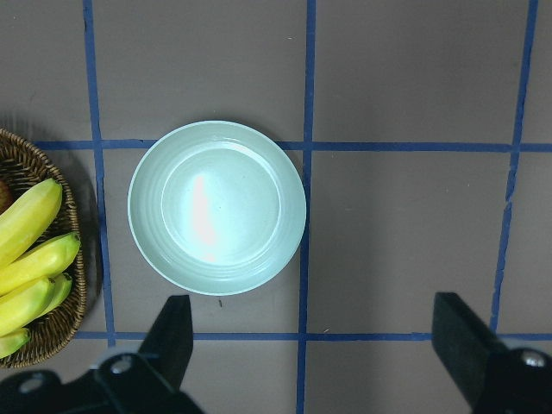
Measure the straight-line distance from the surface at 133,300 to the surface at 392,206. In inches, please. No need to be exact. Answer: About 13in apart.
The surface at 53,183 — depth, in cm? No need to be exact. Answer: Its depth is about 41cm.
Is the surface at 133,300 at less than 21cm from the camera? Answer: no
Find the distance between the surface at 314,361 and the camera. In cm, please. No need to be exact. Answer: It's about 51cm away.
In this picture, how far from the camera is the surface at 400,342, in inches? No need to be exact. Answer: Around 20in.
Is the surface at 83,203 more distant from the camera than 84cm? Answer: no
